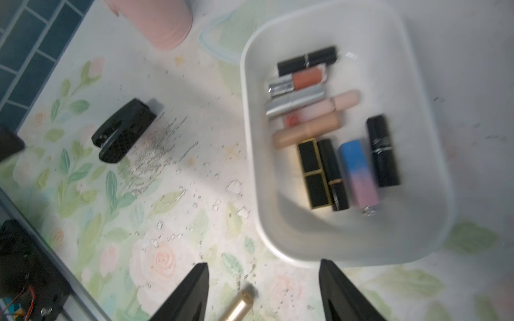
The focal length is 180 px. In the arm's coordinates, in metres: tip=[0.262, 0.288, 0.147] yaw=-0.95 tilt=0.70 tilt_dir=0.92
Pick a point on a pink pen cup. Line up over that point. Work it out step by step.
Pink pen cup: at (161, 22)
Going straight down, the gripper lands at: (286, 233)
Gap right in the image ≈ -0.182 m
Gap up in the image ≈ 0.292 m
Image right, in the arm's axes = (cos(yaw), sin(yaw)) = (cos(-0.95), sin(-0.95)) = (0.582, -0.813)
Image up, in the arm's axes = (-sin(yaw), cos(yaw)) = (0.813, 0.582)
Move = gap right * image right + gap up * image up = -0.182 * (0.582, -0.813) + 0.292 * (0.813, 0.582) = (0.131, 0.318) m
Target = tip + move = (0.262, 0.288) + (0.131, 0.318) = (0.393, 0.606) m
Distance to move = sqrt(0.131^2 + 0.318^2) = 0.344 m
Already lined up (within 0.02 m)? 0.344 >= 0.02, so no
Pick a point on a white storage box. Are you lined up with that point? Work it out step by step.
White storage box: at (244, 83)
Going straight down, the gripper lands at: (286, 233)
Gap right in the image ≈ -0.035 m
Gap up in the image ≈ 0.153 m
Image right, in the arm's axes = (cos(yaw), sin(yaw)) = (cos(-0.95), sin(-0.95)) = (0.582, -0.813)
Image up, in the arm's axes = (-sin(yaw), cos(yaw)) = (0.813, 0.582)
Move = gap right * image right + gap up * image up = -0.035 * (0.582, -0.813) + 0.153 * (0.813, 0.582) = (0.104, 0.118) m
Target = tip + move = (0.262, 0.288) + (0.104, 0.118) = (0.366, 0.406) m
Distance to move = sqrt(0.104^2 + 0.118^2) = 0.157 m
Lined up (within 0.02 m)? 0.157 >= 0.02, so no
